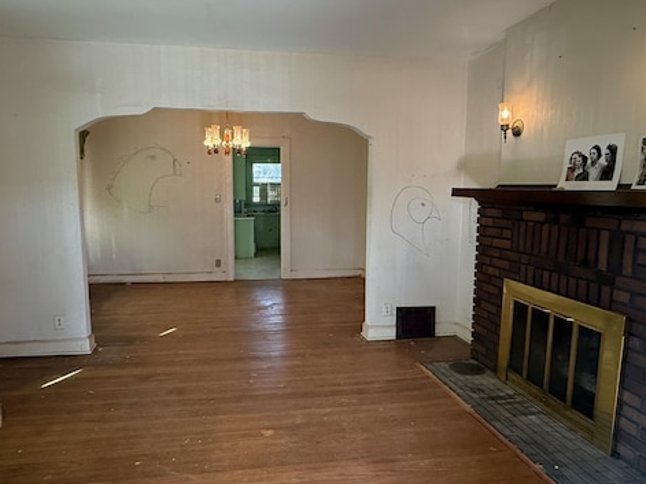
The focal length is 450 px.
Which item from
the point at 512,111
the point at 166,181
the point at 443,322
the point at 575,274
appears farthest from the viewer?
the point at 166,181

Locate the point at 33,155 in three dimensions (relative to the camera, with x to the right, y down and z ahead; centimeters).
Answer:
(-235, -70, 348)

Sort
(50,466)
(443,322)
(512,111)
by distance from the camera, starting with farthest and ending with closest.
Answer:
(443,322) > (512,111) > (50,466)

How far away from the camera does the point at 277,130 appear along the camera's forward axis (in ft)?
21.9

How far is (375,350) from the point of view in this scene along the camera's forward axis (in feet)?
13.1

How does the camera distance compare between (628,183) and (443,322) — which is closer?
(628,183)

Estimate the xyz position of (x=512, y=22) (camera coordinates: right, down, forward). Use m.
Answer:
(1.34, -1.57, 3.32)

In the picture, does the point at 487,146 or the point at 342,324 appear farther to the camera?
the point at 342,324

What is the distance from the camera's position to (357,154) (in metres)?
7.08

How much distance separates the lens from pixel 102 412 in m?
2.78

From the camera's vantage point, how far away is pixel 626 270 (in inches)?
95.5

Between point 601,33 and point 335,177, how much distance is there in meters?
4.55

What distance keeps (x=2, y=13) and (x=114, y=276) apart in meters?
4.20

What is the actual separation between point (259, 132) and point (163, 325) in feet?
11.0

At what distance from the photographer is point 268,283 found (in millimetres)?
6567

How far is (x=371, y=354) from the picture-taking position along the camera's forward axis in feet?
12.8

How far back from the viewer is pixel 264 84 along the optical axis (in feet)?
12.5

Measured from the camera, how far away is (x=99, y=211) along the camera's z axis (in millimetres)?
6279

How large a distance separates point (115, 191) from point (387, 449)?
539cm

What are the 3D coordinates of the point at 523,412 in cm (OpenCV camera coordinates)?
(126, 107, 293)

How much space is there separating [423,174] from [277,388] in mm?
2347

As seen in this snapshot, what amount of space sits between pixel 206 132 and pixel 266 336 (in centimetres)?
308

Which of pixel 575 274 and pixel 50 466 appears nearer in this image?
pixel 50 466
